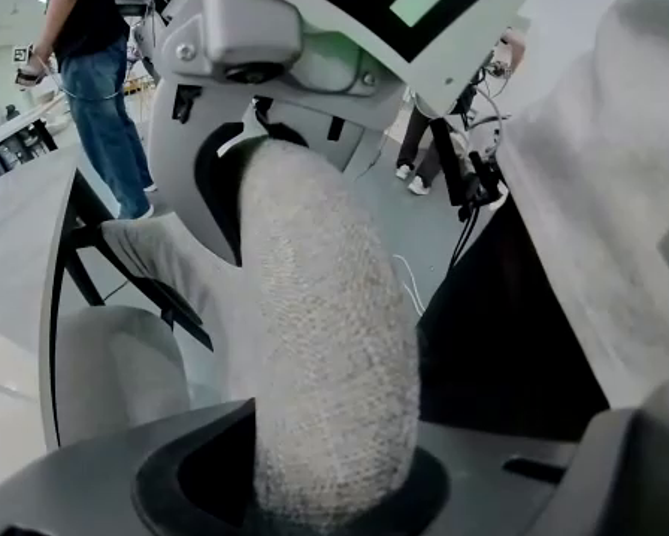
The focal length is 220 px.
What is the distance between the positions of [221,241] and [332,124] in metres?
0.090

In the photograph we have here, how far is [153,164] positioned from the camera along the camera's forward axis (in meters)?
0.079

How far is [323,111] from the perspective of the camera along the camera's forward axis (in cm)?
9.2

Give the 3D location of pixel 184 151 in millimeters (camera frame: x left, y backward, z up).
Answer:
(62, -79, 53)

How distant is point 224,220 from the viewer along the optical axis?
4.63 inches

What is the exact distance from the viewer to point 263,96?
0.081 meters

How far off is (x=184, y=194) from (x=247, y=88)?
0.058 metres

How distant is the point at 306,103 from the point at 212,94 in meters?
0.039

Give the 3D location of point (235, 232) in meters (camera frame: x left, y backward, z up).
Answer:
(0.059, -0.126, 0.023)

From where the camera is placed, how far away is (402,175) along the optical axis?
1874 millimetres

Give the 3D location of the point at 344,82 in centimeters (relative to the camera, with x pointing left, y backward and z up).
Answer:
(-0.7, -7.9, 7.4)

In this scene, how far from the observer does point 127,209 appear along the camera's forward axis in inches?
35.50

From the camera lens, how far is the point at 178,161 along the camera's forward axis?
8.1 cm

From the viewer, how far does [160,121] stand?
0.067 meters

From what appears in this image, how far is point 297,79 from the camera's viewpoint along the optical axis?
75 millimetres
